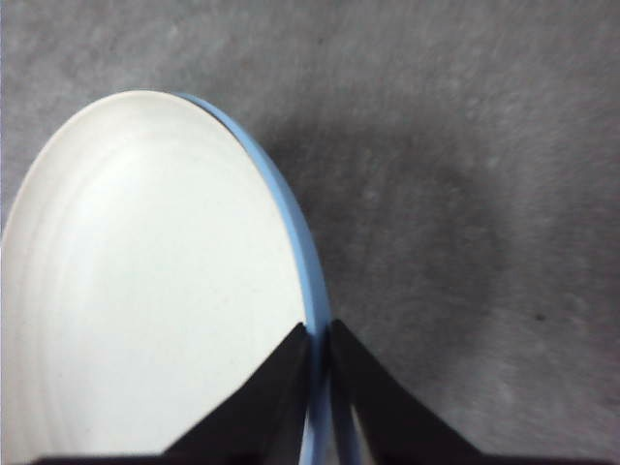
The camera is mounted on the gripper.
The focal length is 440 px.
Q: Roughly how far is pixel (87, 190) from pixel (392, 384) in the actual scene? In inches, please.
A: Looks like 7.5 inches.
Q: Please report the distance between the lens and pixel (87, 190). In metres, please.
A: Its depth is about 0.218 metres.
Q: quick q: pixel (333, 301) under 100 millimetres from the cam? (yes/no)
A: No.
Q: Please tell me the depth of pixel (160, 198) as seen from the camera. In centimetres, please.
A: Its depth is about 19.2 centimetres.
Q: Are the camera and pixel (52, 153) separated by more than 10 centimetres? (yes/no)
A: Yes.
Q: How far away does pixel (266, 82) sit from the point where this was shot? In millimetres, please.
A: 329 millimetres, roughly.
